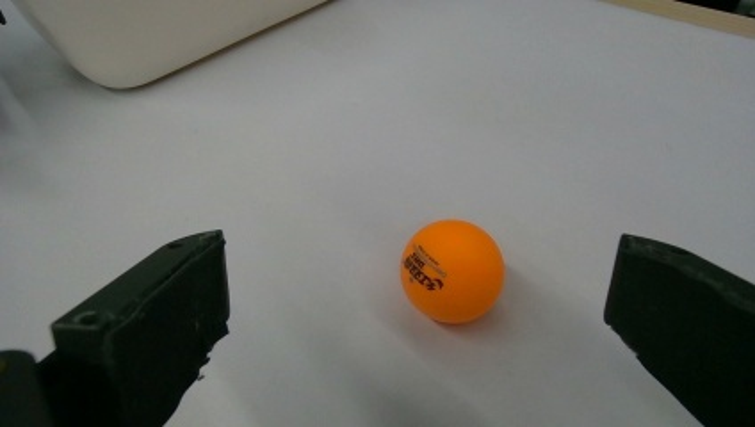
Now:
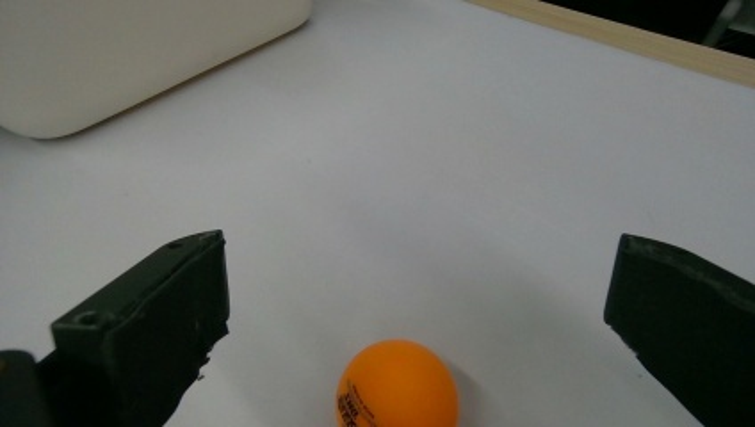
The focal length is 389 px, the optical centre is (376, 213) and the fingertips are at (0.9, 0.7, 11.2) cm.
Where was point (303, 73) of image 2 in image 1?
[348, 34]
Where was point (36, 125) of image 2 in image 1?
[112, 77]
